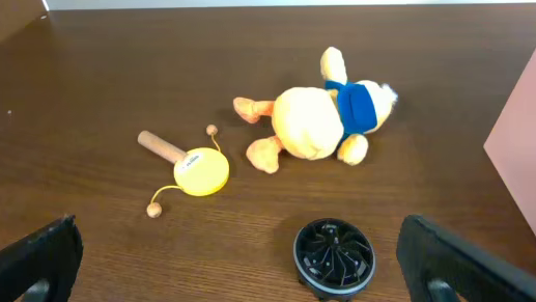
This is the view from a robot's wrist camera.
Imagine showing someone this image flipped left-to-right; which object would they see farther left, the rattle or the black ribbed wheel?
The black ribbed wheel

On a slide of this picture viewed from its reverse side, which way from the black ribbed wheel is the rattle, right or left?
Right

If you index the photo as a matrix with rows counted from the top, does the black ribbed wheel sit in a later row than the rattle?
Yes

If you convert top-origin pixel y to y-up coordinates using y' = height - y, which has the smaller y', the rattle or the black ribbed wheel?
The black ribbed wheel

